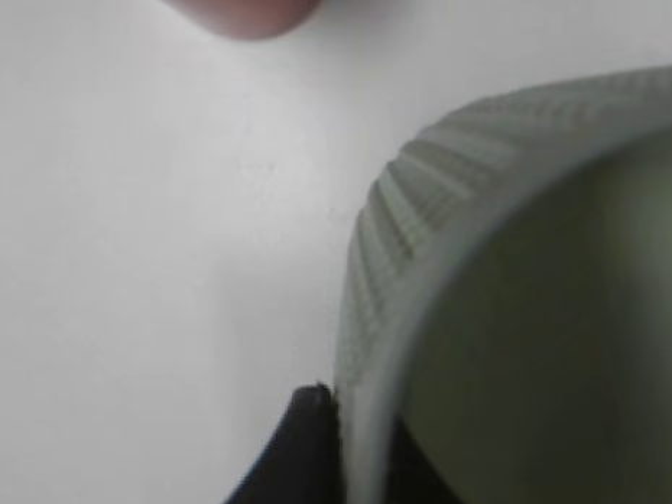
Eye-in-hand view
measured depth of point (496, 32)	21 centimetres
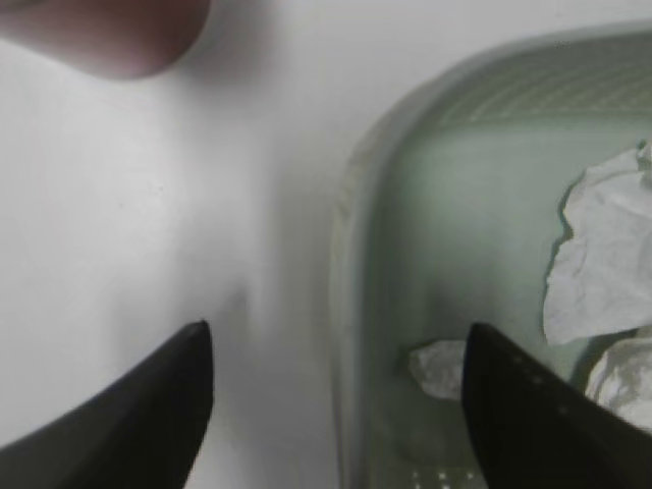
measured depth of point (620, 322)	17 centimetres
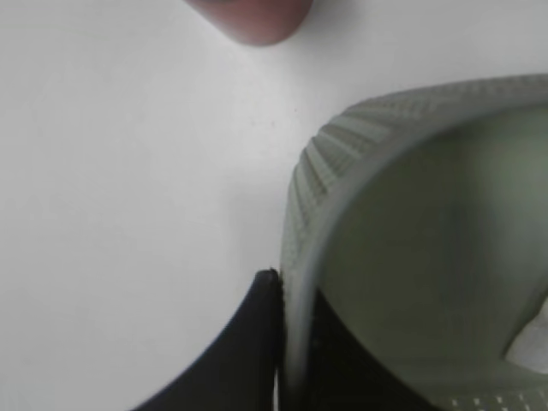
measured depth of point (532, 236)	18 centimetres
